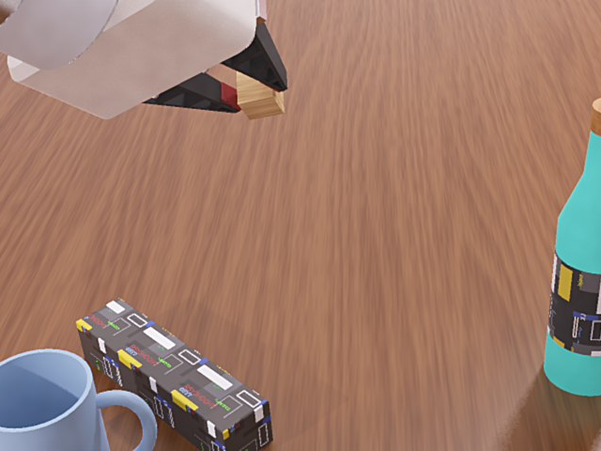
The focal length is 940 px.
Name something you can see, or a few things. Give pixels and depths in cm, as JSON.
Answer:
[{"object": "box", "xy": [175, 381], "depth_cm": 71.5}, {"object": "bottle", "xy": [597, 259], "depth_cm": 66.7}, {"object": "cube", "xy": [257, 98], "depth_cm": 49.0}]

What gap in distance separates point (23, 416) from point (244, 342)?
0.679ft

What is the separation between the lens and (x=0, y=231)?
993mm

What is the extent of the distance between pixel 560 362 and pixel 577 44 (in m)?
0.703

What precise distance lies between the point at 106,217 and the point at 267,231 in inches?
7.06

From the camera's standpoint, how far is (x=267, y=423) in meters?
0.699

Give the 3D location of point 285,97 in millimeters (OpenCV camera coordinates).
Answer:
(-19, -167, 1230)

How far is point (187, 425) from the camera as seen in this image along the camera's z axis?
2.314ft

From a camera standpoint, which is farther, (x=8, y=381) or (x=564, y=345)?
(x=564, y=345)

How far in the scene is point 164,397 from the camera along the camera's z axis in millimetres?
715

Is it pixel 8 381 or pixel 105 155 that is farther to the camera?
pixel 105 155

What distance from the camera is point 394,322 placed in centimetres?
82.3

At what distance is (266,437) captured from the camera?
70.4 centimetres

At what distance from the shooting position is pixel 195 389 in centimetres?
70.5

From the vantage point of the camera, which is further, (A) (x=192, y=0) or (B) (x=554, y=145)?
(B) (x=554, y=145)

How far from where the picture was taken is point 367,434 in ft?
2.338

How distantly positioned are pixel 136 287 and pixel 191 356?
174 millimetres

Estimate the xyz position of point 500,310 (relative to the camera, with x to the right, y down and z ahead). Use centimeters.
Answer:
(17.5, 7.4, 82.9)
